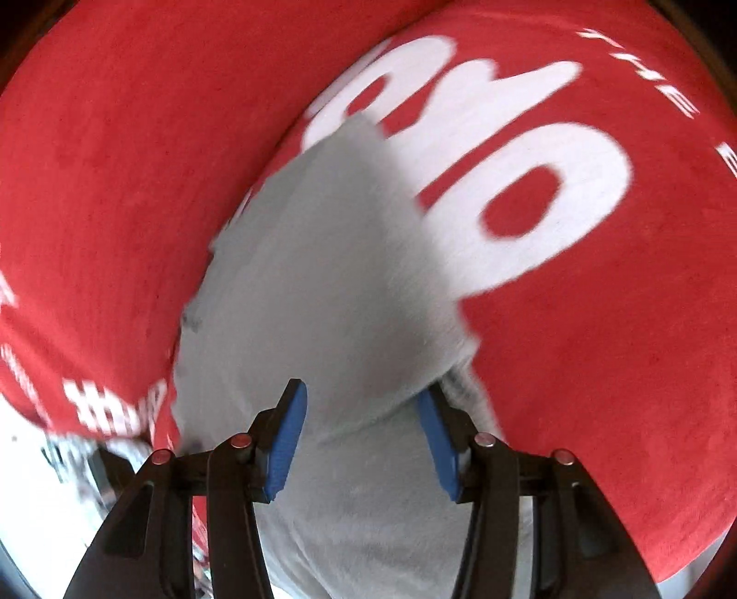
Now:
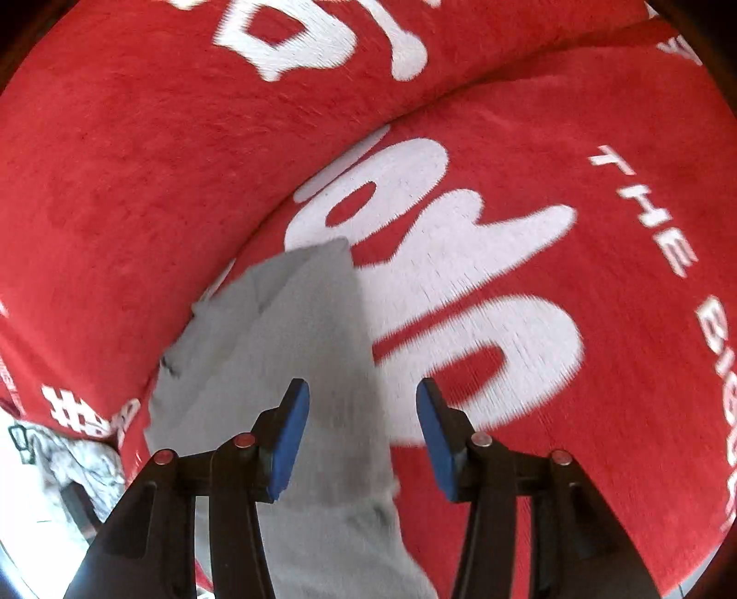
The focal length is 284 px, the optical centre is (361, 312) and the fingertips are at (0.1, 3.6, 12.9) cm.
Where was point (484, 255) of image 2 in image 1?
[509, 98]
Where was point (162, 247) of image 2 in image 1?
[176, 165]
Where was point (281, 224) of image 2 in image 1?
[299, 134]
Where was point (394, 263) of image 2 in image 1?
[423, 122]
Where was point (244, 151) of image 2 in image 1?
[254, 62]
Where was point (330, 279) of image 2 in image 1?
[360, 154]
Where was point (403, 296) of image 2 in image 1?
[440, 145]
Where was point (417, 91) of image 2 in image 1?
[410, 2]
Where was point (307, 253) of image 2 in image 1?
[330, 141]
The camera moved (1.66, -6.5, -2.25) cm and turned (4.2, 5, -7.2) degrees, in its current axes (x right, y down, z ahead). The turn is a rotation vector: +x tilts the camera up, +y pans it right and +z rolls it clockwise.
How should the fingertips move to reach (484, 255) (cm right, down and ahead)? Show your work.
Same point in image 1: (509, 98)
Lens distortion: too large to triangulate
Estimated depth ~ 14.1 cm
Right of the camera ~ 6.6 cm
Down from the camera ~ -3.1 cm
From the fingertips = (right, down, depth) - fingertips = (6.6, -3.1, 14.1) - (0.1, 3.6, 12.9) = (6.5, -6.7, 1.2) cm
Between the fingers? no
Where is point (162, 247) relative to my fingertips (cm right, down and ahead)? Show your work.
Same point in image 1: (176, 165)
Lens distortion: too large to triangulate
Estimated depth ~ 17.5 cm
Right of the camera ~ -15.3 cm
Down from the camera ~ -5.0 cm
From the fingertips = (right, down, depth) - fingertips = (-15.3, -5.0, 17.5) - (0.1, 3.6, 12.9) = (-15.4, -8.6, 4.6) cm
Between the fingers? no
